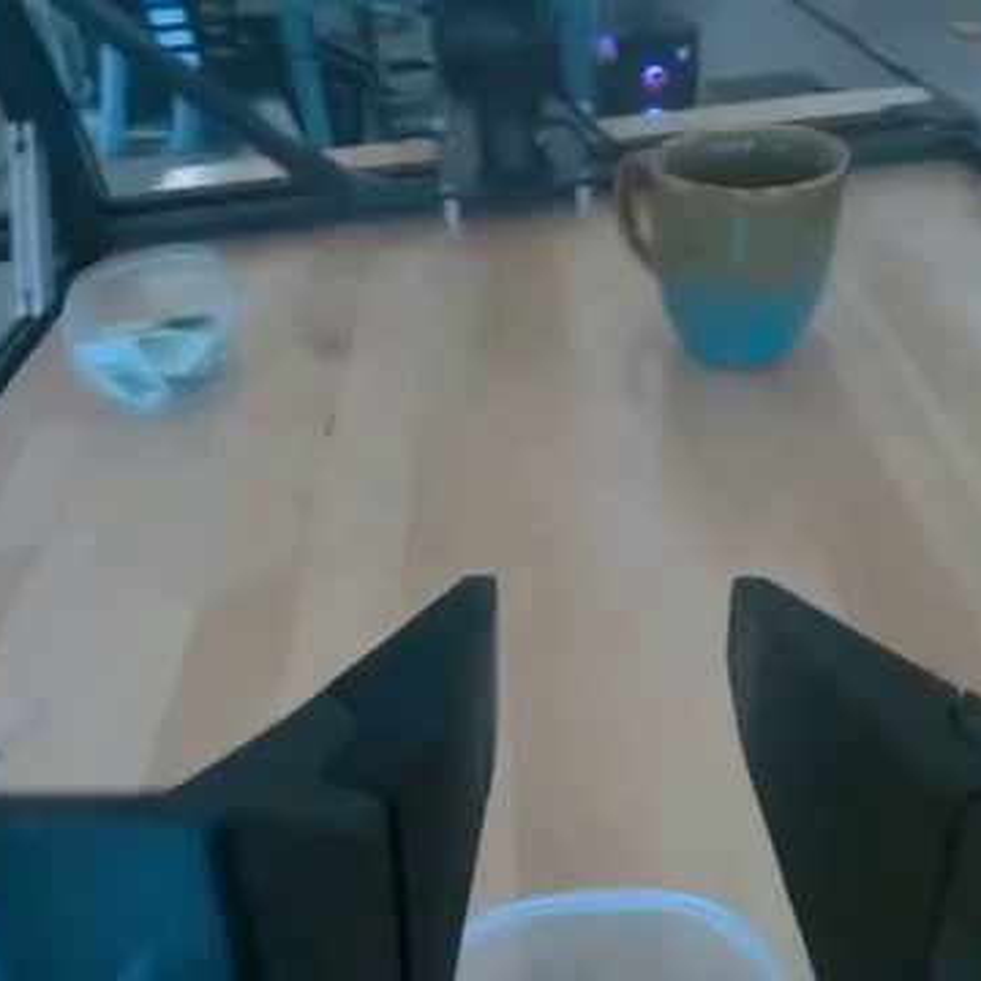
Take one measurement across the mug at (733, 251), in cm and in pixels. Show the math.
Actual size ~ 13.4 cm
Edge pixels: (733, 132), (733, 366)
Size in the image = 366 - 132 = 234 px
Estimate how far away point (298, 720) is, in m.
0.068
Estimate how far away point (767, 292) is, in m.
0.463
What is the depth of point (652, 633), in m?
0.368
